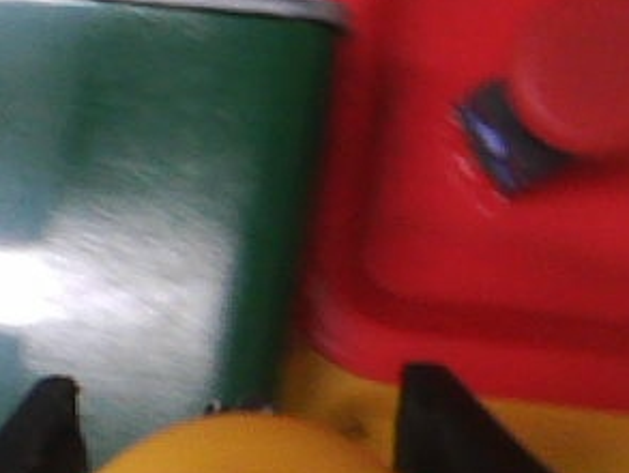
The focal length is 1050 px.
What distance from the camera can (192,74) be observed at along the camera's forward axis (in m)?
0.231

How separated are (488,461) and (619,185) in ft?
0.704

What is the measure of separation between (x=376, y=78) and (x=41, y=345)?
121mm

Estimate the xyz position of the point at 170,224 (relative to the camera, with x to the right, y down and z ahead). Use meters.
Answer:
(-0.031, -0.003, 0.229)

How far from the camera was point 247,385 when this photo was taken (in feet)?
0.743

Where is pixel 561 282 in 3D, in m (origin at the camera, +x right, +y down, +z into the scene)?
(0.065, 0.012, 0.290)

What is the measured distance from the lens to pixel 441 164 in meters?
0.295

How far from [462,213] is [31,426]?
207mm

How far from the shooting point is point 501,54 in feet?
0.983

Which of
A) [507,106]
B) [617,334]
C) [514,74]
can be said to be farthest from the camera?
[617,334]

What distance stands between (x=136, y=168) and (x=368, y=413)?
0.087m

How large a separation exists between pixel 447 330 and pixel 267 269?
6.1 cm

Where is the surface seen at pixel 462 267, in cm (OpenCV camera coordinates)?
(4.0, 0.8, 29.1)

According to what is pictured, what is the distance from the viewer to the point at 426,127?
29.6 cm

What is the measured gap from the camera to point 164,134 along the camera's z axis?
23.0 cm

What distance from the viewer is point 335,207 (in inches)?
10.82

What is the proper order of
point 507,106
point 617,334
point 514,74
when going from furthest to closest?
point 617,334 → point 507,106 → point 514,74

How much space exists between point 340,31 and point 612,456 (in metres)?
0.133

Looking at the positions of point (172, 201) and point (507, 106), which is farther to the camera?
point (507, 106)

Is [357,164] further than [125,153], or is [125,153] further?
[357,164]

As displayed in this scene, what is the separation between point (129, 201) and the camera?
22.9 centimetres

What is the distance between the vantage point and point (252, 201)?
0.751 ft

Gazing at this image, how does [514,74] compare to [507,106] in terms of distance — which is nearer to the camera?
[514,74]
